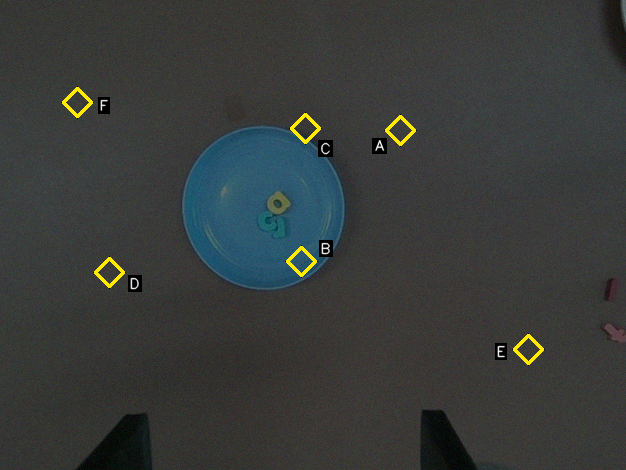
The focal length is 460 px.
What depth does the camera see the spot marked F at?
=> 58 centimeters
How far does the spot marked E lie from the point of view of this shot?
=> 58 centimeters
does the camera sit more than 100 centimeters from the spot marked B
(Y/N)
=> N
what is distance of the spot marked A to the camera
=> 56 centimeters
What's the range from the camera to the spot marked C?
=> 57 centimeters
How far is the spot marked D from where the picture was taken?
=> 60 centimeters
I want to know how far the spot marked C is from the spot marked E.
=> 40 centimeters
